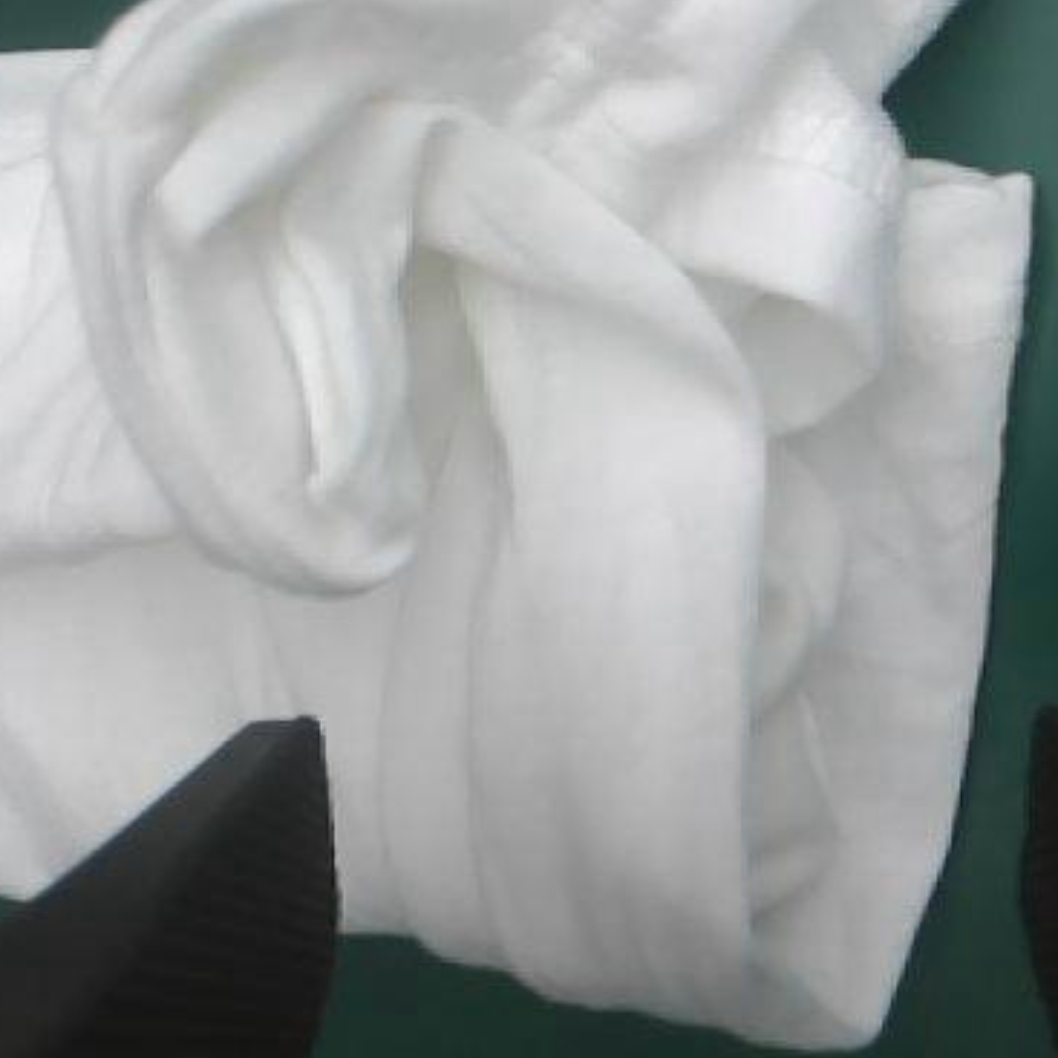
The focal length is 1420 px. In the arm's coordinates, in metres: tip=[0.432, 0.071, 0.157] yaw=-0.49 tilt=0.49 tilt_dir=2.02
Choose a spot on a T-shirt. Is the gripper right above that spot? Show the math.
T-shirt: pixel (537, 454)
Spot straight below the gripper: (849, 664)
Error right in the picture ≈ -0.026 m
Error up in the picture ≈ 0.027 m
Picture right, in the arm's axes = (cos(yaw), sin(yaw)) = (cos(-0.49), sin(-0.49)) = (0.882, -0.471)
Picture up, in the arm's axes = (-sin(yaw), cos(yaw)) = (0.471, 0.882)
Move = error right × picture right + error up × picture up = -0.026 × (0.882, -0.471) + 0.027 × (0.471, 0.882) = (-0.010, 0.036) m
Goal = tip + move = (0.432, 0.071) + (-0.010, 0.036) = (0.422, 0.107) m
Length of the move = √((-0.010)² + 0.036²) = 0.037 m
Lined up (within 0.02 m)? 0.037 ≥ 0.02, so no
